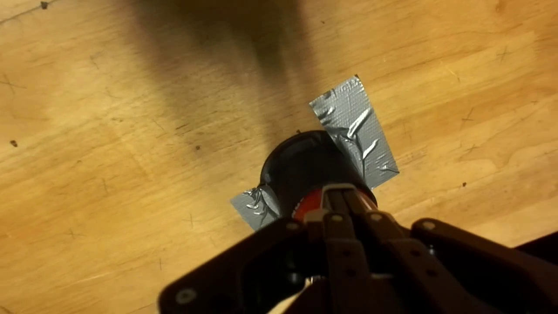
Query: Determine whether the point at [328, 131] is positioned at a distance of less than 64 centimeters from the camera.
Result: Yes.
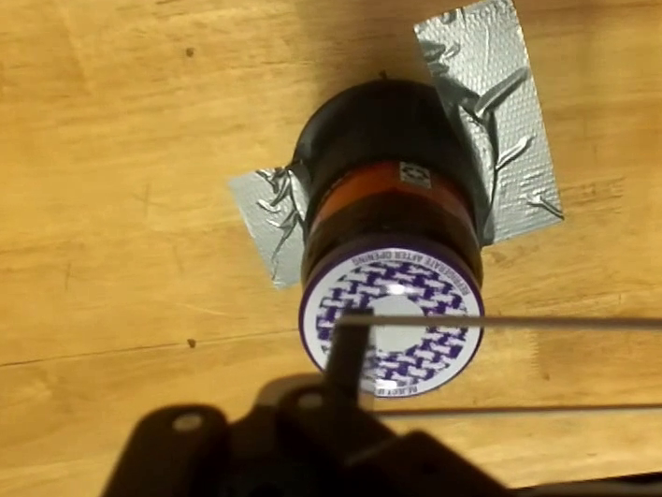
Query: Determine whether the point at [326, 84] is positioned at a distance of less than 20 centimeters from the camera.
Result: No.
